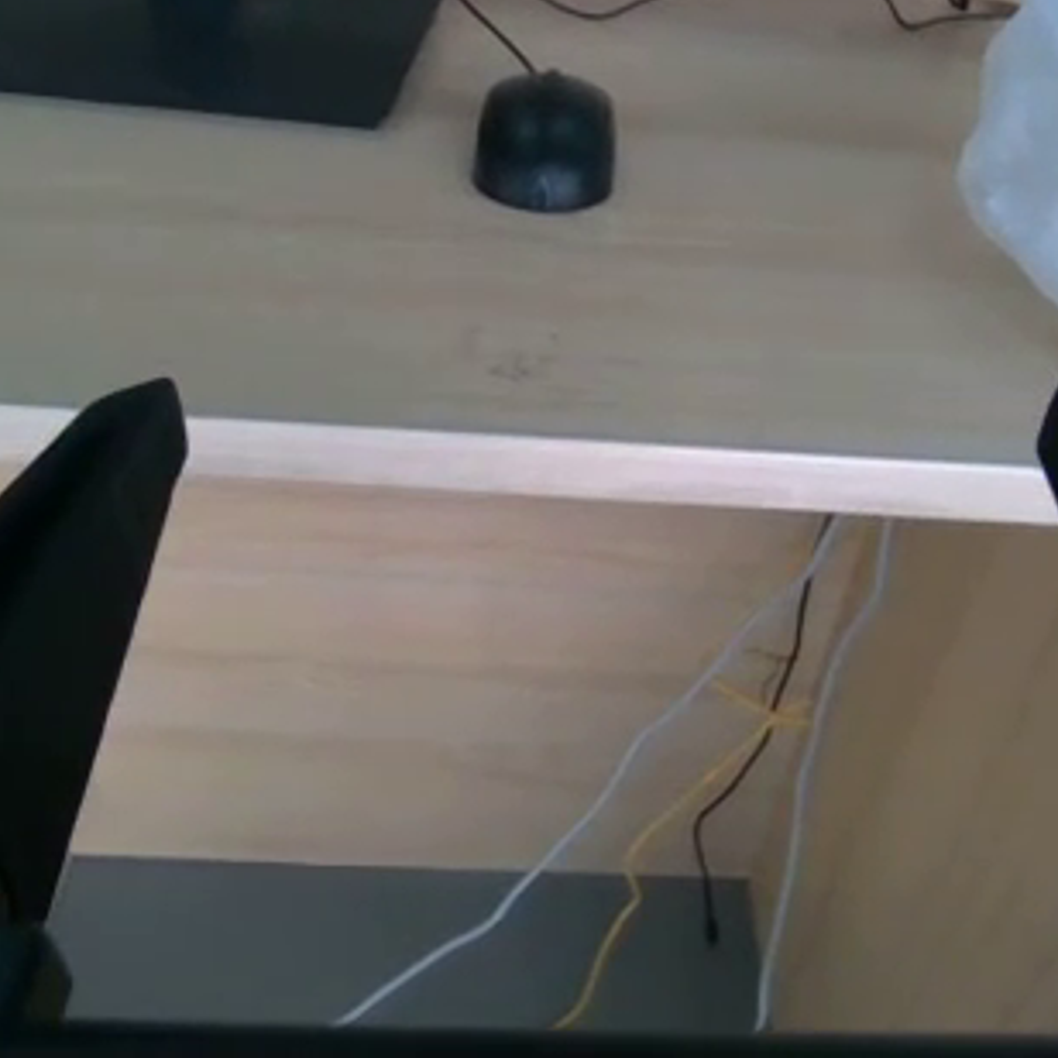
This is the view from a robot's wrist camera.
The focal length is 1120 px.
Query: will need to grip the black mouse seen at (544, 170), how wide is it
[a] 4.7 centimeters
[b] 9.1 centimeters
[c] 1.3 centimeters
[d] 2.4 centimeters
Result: a
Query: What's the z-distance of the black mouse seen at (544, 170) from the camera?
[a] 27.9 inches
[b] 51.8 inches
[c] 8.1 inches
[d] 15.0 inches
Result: d
